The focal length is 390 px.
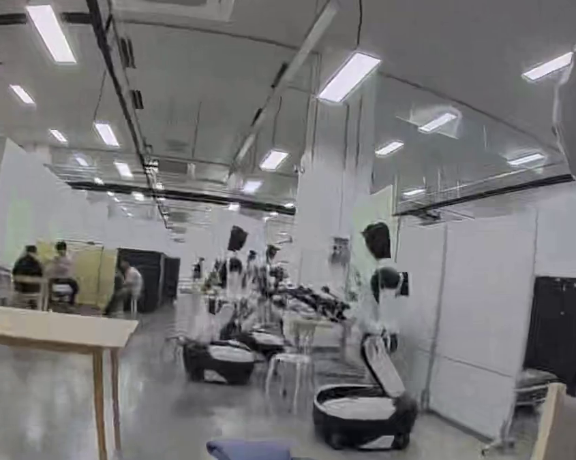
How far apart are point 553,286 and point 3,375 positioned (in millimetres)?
5790

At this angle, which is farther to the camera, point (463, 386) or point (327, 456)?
point (463, 386)

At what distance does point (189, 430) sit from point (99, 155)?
7.392 meters

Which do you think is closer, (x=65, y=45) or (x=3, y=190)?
(x=65, y=45)

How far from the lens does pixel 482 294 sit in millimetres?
2880

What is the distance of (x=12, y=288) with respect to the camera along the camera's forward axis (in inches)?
208.07

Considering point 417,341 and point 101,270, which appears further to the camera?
point 101,270

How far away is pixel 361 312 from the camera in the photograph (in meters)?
2.339

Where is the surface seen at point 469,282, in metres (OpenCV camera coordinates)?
(1.545, 0.404, 3.052)

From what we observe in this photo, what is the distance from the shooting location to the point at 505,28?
483.6cm

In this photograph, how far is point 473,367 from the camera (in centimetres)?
279.6

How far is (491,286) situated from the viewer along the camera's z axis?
9.196 ft

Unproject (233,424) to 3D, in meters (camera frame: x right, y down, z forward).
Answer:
(-0.394, 1.421, 2.558)

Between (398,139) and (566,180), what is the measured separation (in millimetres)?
3863

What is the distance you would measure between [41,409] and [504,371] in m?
3.475

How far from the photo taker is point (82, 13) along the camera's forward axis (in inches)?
135.75

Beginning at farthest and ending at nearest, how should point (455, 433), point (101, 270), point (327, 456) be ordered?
point (101, 270), point (455, 433), point (327, 456)

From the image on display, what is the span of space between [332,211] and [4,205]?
5694mm

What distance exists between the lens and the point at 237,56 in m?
6.699

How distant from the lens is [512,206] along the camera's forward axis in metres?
7.698

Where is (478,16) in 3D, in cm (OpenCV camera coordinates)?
(275.1, -320.0, 474.8)

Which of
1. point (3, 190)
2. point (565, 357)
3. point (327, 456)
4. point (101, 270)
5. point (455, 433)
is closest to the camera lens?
point (327, 456)

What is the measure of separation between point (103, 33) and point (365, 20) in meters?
3.680
